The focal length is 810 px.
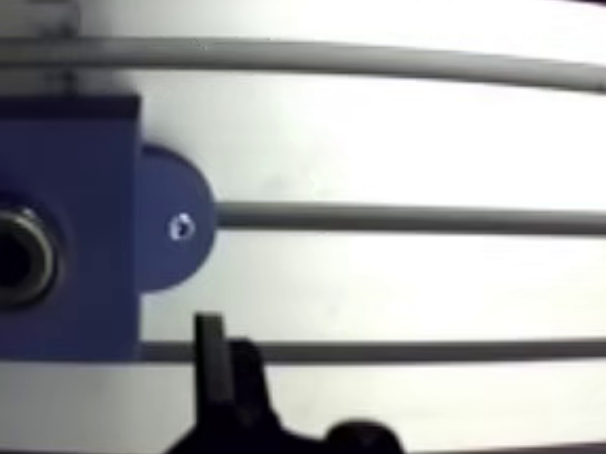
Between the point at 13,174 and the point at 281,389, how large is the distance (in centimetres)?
12.2

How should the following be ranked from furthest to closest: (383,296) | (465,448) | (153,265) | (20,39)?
(465,448) → (383,296) → (153,265) → (20,39)

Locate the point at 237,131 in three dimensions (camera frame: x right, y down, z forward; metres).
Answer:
(-0.019, -0.028, 0.237)

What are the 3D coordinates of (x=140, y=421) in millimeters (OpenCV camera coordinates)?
(-56, 68, 275)

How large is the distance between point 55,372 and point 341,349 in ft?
0.32

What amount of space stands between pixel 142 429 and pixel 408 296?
0.340 feet

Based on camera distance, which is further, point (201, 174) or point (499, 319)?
point (499, 319)

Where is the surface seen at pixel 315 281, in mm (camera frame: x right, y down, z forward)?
(4, 18, 261)

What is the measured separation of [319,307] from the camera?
26.5 centimetres

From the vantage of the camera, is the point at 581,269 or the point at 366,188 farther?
the point at 581,269

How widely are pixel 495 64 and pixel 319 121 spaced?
0.193 feet

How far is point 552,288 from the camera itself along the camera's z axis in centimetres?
27.6

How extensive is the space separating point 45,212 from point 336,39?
3.77 inches

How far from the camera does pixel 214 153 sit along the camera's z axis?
9.39 inches

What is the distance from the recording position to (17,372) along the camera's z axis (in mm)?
261

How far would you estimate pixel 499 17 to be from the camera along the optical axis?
23.4 cm

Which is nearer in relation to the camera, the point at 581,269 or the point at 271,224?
the point at 271,224

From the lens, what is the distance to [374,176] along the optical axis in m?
0.25

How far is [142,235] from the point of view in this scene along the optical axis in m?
0.24

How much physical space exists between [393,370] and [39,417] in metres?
0.13

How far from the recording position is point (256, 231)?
0.25 m

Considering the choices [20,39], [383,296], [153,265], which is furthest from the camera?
[383,296]

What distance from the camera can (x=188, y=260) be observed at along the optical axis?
24.1cm
